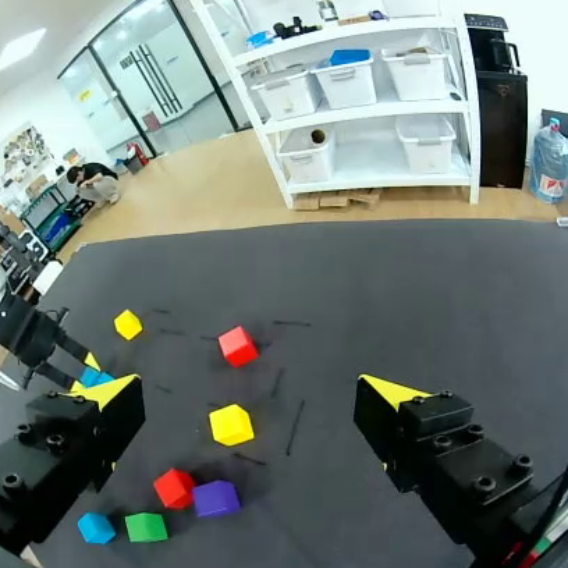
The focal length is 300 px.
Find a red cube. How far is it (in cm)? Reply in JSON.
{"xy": [237, 345], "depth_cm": 31.2}
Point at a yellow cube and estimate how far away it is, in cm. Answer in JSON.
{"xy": [230, 422], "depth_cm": 25.2}
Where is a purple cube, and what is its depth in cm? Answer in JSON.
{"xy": [217, 496], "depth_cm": 20.3}
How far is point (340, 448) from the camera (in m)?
0.225
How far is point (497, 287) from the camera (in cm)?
25.3
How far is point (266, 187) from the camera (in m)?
2.159
